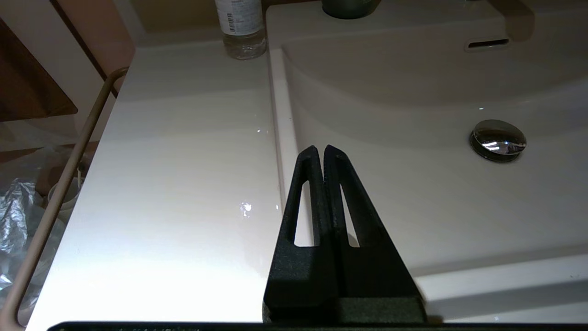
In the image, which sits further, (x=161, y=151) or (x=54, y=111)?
(x=54, y=111)

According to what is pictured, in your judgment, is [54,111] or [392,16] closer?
[392,16]

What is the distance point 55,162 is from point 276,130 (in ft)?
1.825

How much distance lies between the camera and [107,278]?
0.869ft

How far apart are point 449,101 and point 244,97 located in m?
0.314

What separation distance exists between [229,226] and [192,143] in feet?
0.420

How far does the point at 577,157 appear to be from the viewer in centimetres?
38.1

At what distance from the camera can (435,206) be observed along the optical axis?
0.366m

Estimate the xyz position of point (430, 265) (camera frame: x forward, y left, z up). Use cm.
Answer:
(32.1, -14.8, -10.3)

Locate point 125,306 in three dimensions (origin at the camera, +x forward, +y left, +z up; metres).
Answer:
(0.250, 0.143, -0.115)

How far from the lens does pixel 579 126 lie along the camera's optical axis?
0.406 meters

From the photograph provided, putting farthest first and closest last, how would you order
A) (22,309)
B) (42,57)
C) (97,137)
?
(42,57) → (97,137) → (22,309)

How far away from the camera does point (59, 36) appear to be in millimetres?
469

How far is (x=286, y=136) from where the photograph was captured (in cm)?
27.9

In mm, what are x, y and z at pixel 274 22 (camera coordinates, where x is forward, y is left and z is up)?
(430, 29, 214)

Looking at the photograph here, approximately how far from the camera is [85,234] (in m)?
0.293

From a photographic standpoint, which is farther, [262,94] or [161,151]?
[262,94]

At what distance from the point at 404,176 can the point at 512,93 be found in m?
0.236

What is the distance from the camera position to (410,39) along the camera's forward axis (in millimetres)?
411

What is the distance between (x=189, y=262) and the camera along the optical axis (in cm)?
27.0

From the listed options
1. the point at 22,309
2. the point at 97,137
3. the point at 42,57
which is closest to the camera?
the point at 22,309

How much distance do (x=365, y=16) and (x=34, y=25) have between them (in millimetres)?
500

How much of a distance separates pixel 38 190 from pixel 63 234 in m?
0.339
